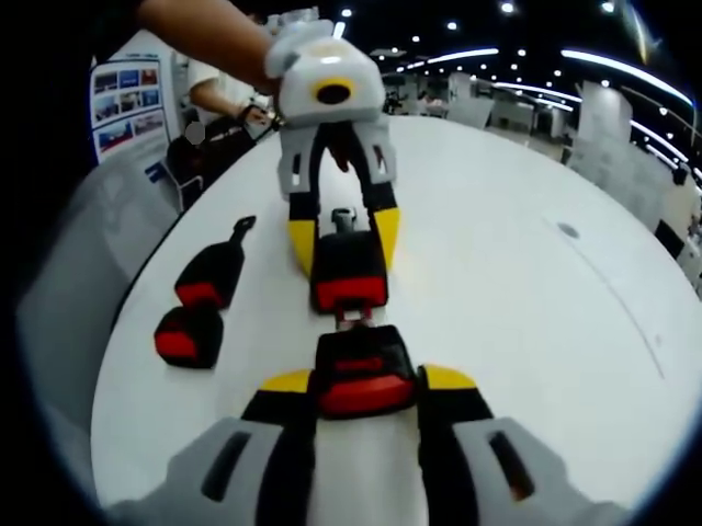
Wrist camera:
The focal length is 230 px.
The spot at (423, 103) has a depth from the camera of 166.9 inches.
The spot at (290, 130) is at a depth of 6.1 inches.
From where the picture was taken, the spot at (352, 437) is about 3.8 inches away.
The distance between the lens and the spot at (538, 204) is 11.4 inches.
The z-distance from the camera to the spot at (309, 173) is 6.5 inches.
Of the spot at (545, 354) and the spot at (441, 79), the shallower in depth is the spot at (545, 354).
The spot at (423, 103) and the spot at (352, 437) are 232.1 inches apart.
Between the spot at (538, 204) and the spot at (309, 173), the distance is 14.0 inches.
